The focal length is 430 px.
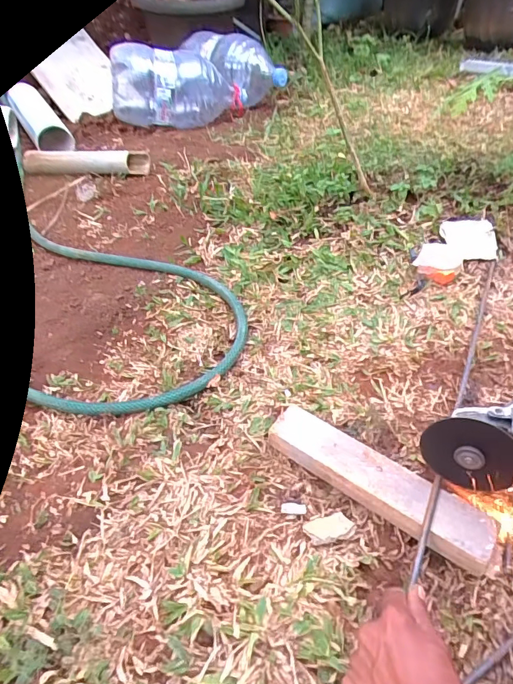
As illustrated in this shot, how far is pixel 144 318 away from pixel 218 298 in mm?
147

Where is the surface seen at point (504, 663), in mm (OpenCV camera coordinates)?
(233, 302, 407)

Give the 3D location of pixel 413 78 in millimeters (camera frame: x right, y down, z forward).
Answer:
(707, -1188, 1960)

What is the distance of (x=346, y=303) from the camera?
2.605 feet

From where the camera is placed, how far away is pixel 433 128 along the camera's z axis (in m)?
1.428

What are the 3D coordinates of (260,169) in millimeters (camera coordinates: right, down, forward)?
(10, -490, 1232)

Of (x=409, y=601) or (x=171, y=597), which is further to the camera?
(x=171, y=597)

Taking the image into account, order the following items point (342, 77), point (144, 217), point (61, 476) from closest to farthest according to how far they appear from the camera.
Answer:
point (61, 476) → point (144, 217) → point (342, 77)

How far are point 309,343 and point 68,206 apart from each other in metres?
0.861

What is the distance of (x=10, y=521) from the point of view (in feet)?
1.861

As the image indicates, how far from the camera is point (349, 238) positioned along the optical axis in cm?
88.1

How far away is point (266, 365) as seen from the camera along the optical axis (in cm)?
72.9

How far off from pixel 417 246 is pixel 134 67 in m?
1.274

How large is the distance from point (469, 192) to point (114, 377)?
0.877 meters

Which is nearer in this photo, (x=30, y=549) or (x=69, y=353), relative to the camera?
(x=30, y=549)

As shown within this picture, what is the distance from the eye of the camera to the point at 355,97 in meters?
1.750

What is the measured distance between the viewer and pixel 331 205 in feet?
3.210

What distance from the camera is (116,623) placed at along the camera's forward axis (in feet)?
1.505

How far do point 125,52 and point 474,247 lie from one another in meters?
1.369

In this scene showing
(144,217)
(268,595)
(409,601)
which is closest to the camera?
(409,601)

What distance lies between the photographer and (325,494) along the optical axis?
1.797ft

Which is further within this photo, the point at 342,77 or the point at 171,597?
the point at 342,77

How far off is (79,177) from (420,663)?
138.9 cm
